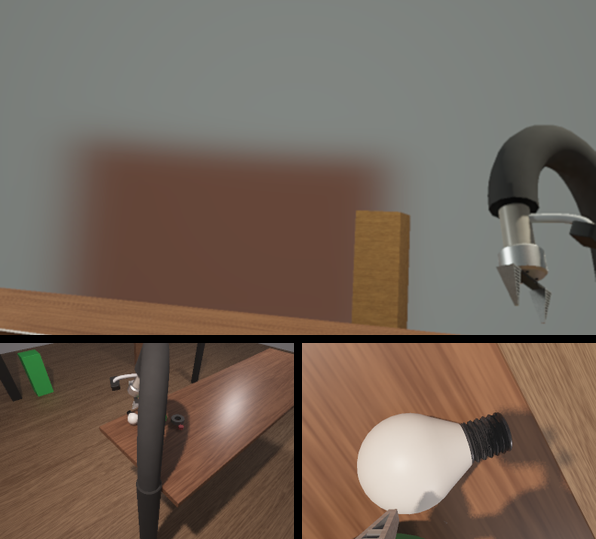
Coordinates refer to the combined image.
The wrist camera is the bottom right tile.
How far is it, along the gripper's heading, from the fingertips to the bulb? A rough figure will do. Use a full sentence.
Measured along the approach axis, the fingertips are short of the bulb by 0.04 m.
Compared with the jaws, is the bulb on the left or the right? Use a full sentence.
With the gripper as reference, the bulb sits to the left.
